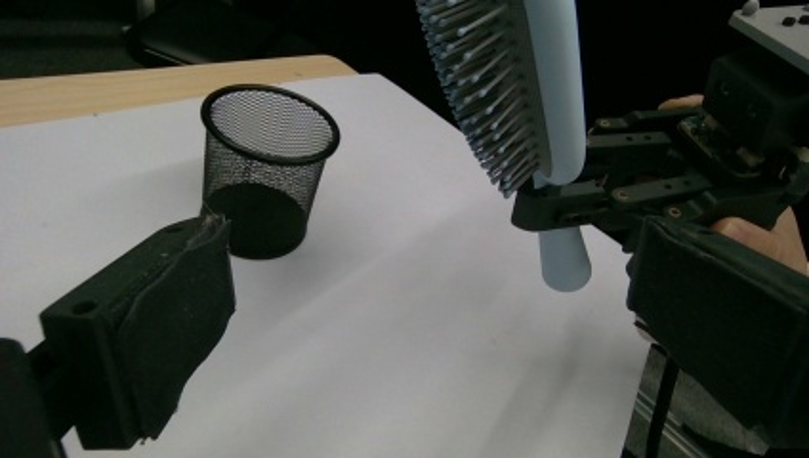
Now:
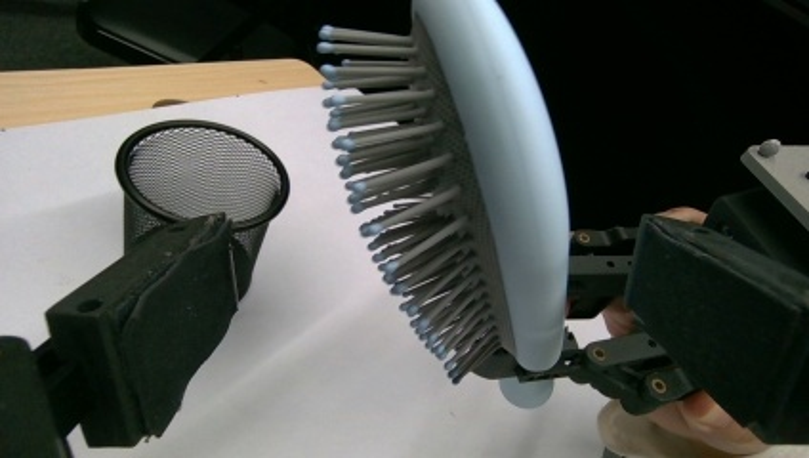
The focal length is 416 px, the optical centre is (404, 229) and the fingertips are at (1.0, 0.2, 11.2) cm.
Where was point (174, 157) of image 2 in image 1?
[241, 114]
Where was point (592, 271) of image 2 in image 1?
[613, 144]
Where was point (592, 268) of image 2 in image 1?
[613, 142]
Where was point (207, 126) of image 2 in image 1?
[266, 90]
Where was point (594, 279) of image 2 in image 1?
[615, 152]
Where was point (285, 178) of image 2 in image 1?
[335, 128]
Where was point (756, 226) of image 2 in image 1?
[751, 76]
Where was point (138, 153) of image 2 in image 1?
[213, 111]
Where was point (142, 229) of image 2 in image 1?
[223, 168]
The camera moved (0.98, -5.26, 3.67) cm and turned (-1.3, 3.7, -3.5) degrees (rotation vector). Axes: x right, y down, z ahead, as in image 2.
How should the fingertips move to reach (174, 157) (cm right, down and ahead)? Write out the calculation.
Match in image 1: (241, 114)
Lens distortion: small
Corrected for the turn = (241, 114) rotated by (1.3, -3.7, 3.5) degrees = (216, 89)
Shift in y = 89 - 157 = -68 px
Pixels from centre = 89 - 229 = -140 px
Depth = (focal length * move down - pixels from centre * move ahead) / shift = (416 * (-5.26) - (-140) * 3.67) / (-68) = (-2188.16 - (-513.8)) / (-68) = -1674.36 / (-68) = 24.6 cm
Right of the camera = (x - centre x) * depth / focal length = (174 - 404) * 24.6 / 416 = -13.6 cm
Down from the camera = (y - centre y) * depth / focal length = (157 - 229) * 24.6 / 416 = -4.3 cm
Offset = (right, down, depth) - fingertips = (-13.6, -4.3, 24.6) - (1.0, 0.2, 11.2) = (-14.6, -4.5, 13.4) cm
Between the fingers? no
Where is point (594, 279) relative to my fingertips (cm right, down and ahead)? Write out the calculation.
Match in image 1: (615, 152)
Lens distortion: small
Corrected for the turn = (615, 152) rotated by (1.3, -3.7, 3.5) degrees = (587, 157)
Shift in y = 157 - 279 = -122 px
Pixels from centre = 157 - 229 = -72 px
Depth = (focal length * move down - pixels from centre * move ahead) / shift = (416 * (-5.26) - (-72) * 3.67) / (-122) = (-2188.16 - (-264.24)) / (-122) = -1923.92 / (-122) = 15.8 cm
Right of the camera = (x - centre x) * depth / focal length = (594 - 404) * 15.8 / 416 = 7.2 cm
Down from the camera = (y - centre y) * depth / focal length = (279 - 229) * 15.8 / 416 = 1.9 cm
Offset = (right, down, depth) - fingertips = (7.2, 1.9, 15.8) - (1.0, 0.2, 11.2) = (6.2, 1.7, 4.6) cm
Between the fingers? no
